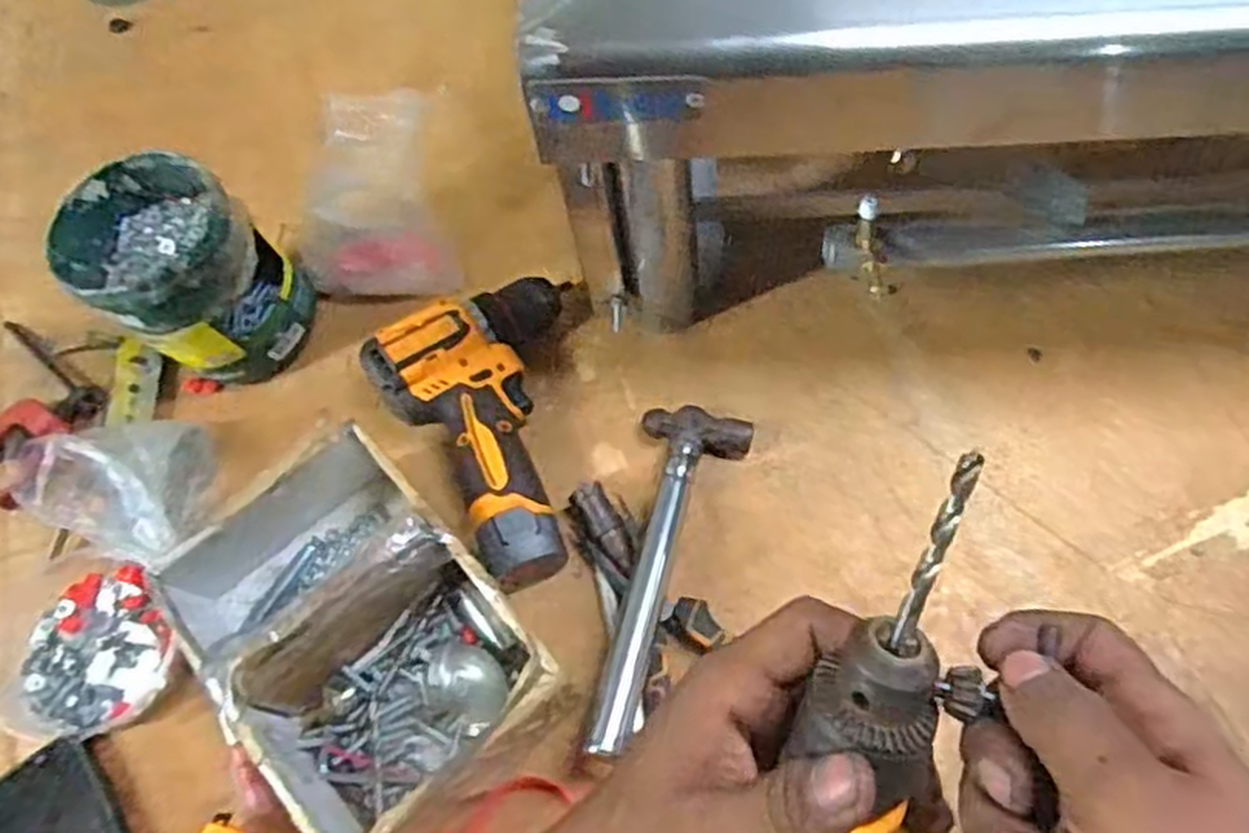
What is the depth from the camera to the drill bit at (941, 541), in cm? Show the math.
Edge pixels: (972, 451), (895, 653)
Actual span parallel to the image plane ≈ 6.1 cm
Span in the image = √((972 - 895)² + (653 - 451)²) = 216 px
Focal length ≈ 880 px
Depth = focal length × actual span / span in the image = 880 × 6.1 / 216 = 24.9 cm
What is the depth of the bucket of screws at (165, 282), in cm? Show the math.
Edge pixels: (72, 188), (307, 342)
Actual span parallel to the image plane ≈ 19.7 cm
Span in the image = √((307 - 72)² + (342 - 188)²) = 281 px
Depth = focal length × actual span / span in the image = 880 × 19.7 / 281 = 61.7 cm
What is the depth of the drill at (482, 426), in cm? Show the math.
Edge pixels: (511, 282), (511, 592)
Actual span parallel to the image plane ≈ 21.4 cm
Span in the image = 592 - 282 = 310 px
Depth = focal length × actual span / span in the image = 880 × 21.4 / 310 = 60.7 cm
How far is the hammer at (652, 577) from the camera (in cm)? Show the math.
Edge pixels: (703, 410), (587, 760)
Actual span parallel to the image plane ≈ 23.8 cm
Span in the image = √((703 - 587)² + (760 - 410)²) = 369 px
Depth = focal length × actual span / span in the image = 880 × 23.8 / 369 = 56.8 cm
